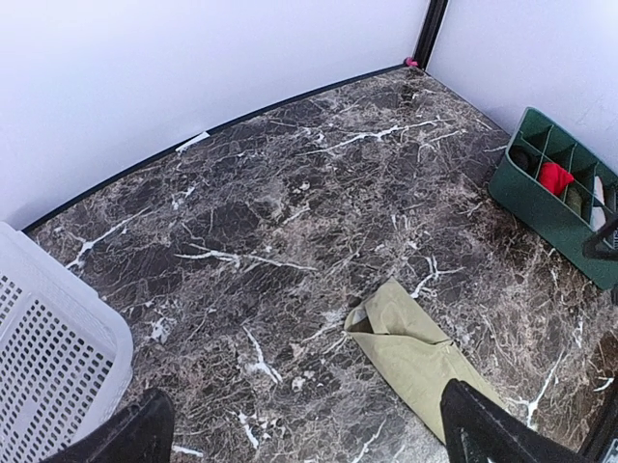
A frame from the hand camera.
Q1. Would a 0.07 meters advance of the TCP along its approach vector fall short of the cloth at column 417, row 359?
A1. Yes.

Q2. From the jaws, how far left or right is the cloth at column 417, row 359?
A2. Right: 0.116 meters.

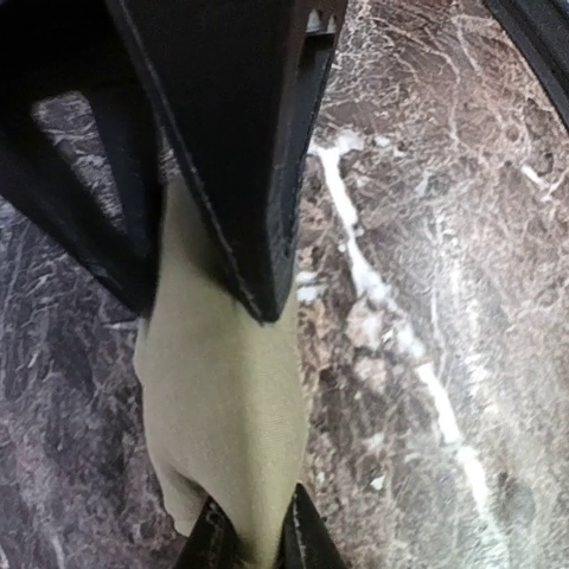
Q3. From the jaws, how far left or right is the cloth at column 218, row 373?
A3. Left: 0.009 meters.

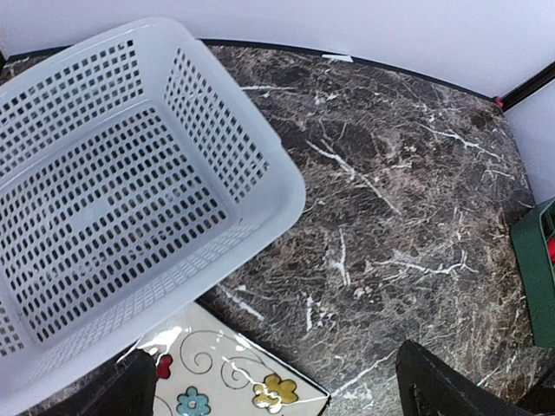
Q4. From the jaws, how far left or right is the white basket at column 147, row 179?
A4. Left: 0.140 meters.

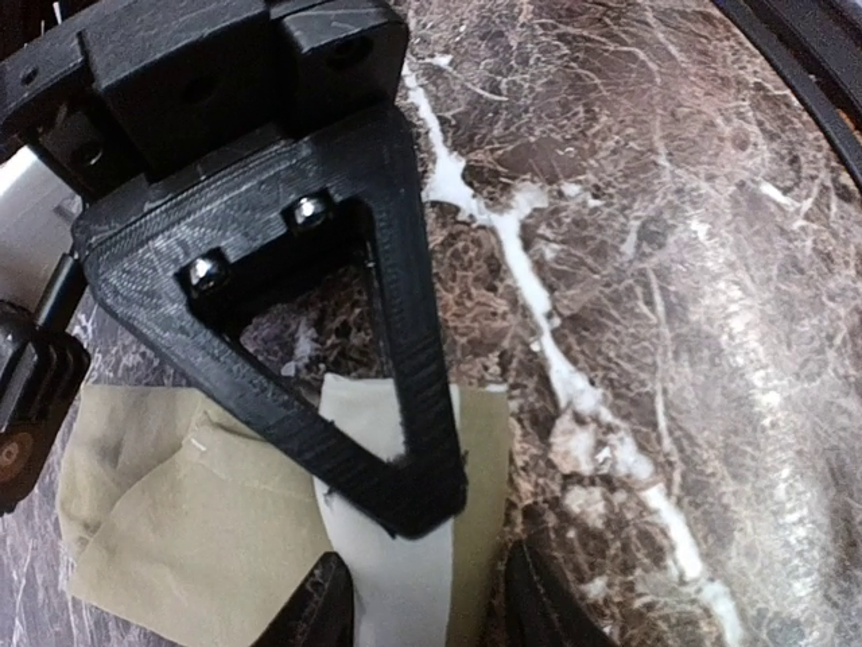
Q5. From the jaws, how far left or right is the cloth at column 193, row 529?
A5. Left: 0.074 meters.

